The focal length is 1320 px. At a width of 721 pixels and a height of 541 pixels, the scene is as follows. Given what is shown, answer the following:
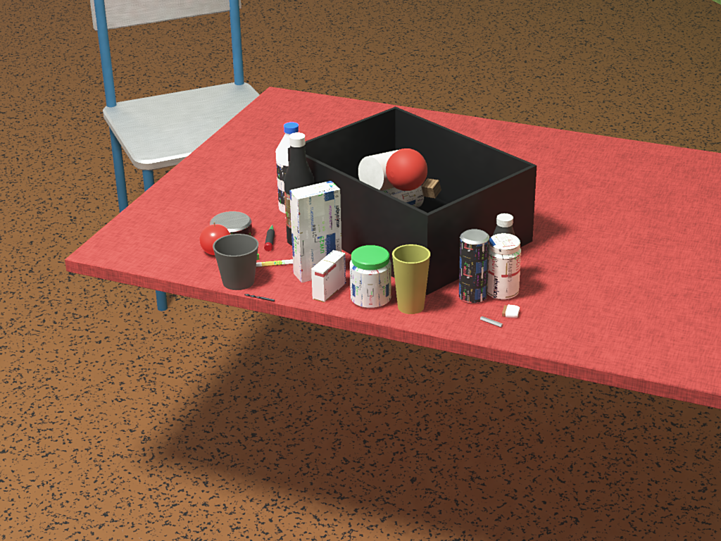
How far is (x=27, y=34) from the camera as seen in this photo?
554.5 cm

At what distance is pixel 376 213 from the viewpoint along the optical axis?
2.507m

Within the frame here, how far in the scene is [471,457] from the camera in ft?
10.066

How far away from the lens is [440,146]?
2748mm

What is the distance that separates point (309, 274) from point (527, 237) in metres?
0.453

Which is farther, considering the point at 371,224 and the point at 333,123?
the point at 333,123

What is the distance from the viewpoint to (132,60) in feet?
17.266

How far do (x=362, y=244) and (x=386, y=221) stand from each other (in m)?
0.103

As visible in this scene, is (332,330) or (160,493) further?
(332,330)

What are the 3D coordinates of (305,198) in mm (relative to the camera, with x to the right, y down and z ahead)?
(-102, -134, 2440)

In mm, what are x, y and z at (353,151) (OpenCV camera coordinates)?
(-14, -250, 2776)

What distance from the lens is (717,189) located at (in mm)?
2835

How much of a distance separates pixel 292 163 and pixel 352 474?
2.691 feet

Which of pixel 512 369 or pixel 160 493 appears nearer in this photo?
pixel 160 493

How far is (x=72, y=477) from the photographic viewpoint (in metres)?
3.028

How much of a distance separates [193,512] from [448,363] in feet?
2.702

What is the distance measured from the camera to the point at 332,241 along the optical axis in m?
2.512
